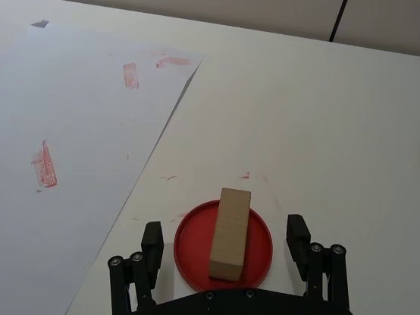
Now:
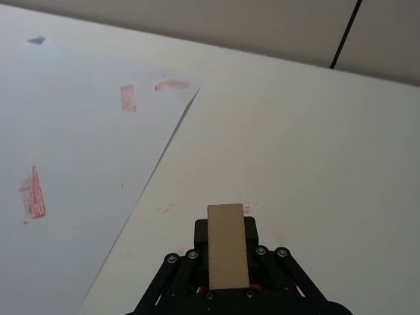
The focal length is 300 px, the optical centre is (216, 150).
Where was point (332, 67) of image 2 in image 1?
[331, 40]
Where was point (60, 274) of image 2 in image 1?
[72, 237]
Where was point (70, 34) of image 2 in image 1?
[71, 16]
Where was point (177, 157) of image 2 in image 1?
[179, 130]
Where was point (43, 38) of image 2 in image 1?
[46, 22]
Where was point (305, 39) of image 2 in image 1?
[303, 12]
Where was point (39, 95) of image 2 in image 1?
[44, 75]
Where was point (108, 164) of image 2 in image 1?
[113, 137]
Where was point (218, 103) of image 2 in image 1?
[218, 78]
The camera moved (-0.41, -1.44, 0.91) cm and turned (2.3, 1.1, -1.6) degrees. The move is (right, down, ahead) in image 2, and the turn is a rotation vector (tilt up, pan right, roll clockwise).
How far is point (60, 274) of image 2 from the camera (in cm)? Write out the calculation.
In image 1: (72, 237)
Lens distortion: small
With the camera's turn undone = (72, 237) rotated by (-2.3, -1.1, 1.6) degrees = (60, 247)
Disparity in y = 247 − 274 = -27 px
Pixels from centre = 247 − 150 = 97 px
Depth = (focal length × move down − pixels from centre × move ahead) ÷ disparity = (300 × (-1.44) − 97 × 0.91) ÷ (-27) = (-432 − 88.27) ÷ (-27) = -520.27 ÷ (-27) = 19.3 cm
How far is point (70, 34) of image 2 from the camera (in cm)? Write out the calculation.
In image 1: (71, 16)
Lens distortion: small
With the camera's turn undone = (71, 16) rotated by (-2.3, -1.1, 1.6) degrees = (70, 25)
Disparity in y = 25 − 34 = -9 px, too small to triangulate
Depth ≈ 36.0 cm
